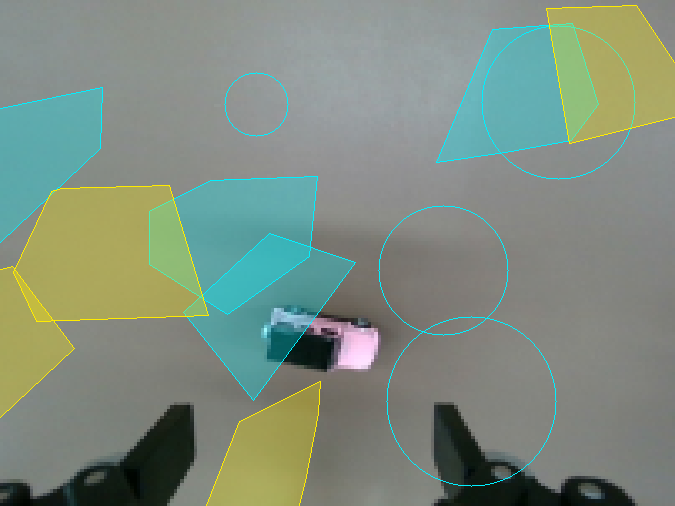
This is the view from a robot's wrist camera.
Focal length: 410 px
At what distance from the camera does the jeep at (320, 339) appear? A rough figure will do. 17 inches
